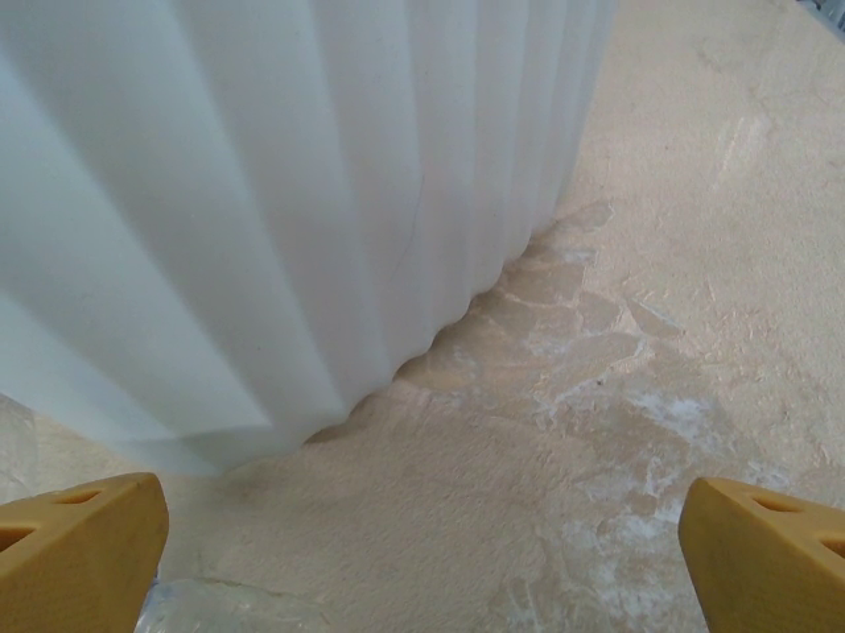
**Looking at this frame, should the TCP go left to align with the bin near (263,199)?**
Yes

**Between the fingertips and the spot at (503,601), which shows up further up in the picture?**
The fingertips

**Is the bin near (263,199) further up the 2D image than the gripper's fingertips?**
Yes

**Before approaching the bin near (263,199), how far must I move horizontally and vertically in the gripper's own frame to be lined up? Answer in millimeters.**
left 25, then up 52

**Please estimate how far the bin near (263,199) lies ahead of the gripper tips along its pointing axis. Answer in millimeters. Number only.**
10

